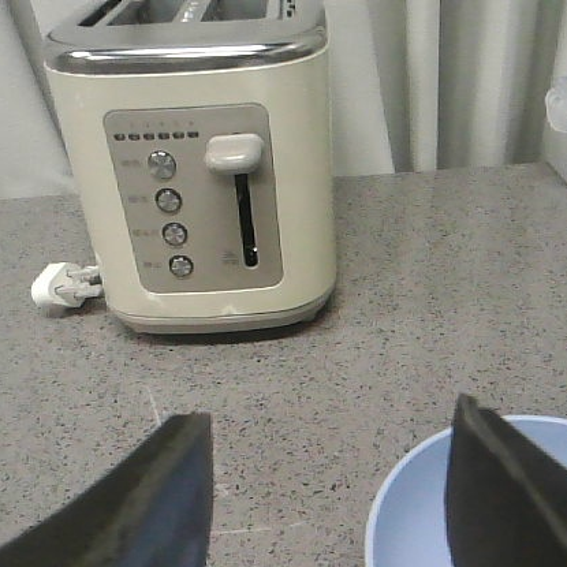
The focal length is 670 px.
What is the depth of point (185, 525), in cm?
9.9
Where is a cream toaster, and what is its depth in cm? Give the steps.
Location: (193, 101)
Edges: (73, 169), (330, 159)
Apparent size = sqrt((330 - 73)^2 + (169 - 159)^2) = 257 px
Actual size: about 13.9 cm
Depth = focal length * actual size / apparent size = 670 * 13.9 / 257 = 36.2 cm
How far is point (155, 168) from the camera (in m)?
0.352
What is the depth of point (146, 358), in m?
0.417
